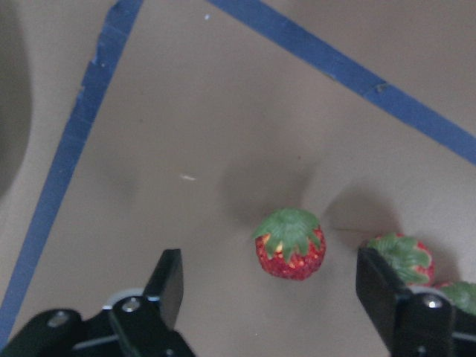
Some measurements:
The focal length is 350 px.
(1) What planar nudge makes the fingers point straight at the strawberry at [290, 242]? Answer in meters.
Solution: right: 0.008 metres / up: 0.014 metres
